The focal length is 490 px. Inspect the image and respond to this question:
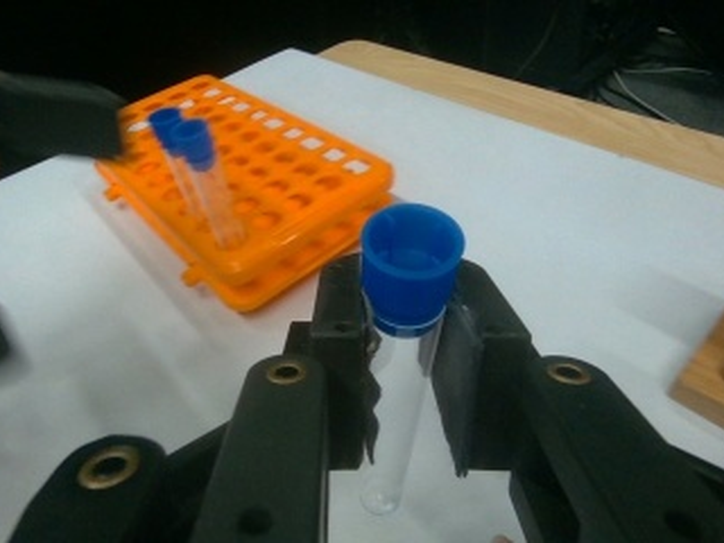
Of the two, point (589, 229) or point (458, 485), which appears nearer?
point (458, 485)

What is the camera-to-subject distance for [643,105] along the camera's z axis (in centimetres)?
156.7

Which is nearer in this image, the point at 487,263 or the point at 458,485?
the point at 458,485

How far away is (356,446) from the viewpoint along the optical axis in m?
0.083

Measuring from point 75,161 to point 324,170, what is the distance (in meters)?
0.286

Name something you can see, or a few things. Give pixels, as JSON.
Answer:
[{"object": "blue cap", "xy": [412, 265]}]

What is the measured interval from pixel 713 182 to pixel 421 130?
21.6cm

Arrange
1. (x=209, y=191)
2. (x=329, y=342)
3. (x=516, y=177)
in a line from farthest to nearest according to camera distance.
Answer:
(x=516, y=177) → (x=209, y=191) → (x=329, y=342)

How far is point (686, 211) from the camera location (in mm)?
305

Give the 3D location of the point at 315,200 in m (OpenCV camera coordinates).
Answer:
(-0.026, -0.040, 0.278)

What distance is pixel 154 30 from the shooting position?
101.5 cm

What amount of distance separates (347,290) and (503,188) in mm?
287

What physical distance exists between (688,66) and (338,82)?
67.48 inches

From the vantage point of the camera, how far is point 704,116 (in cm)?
147.8

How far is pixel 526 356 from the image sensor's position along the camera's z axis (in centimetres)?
7.5

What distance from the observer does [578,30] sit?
1390 millimetres

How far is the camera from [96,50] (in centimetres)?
92.4

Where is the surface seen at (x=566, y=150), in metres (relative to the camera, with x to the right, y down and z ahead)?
(0.151, -0.090, 0.367)
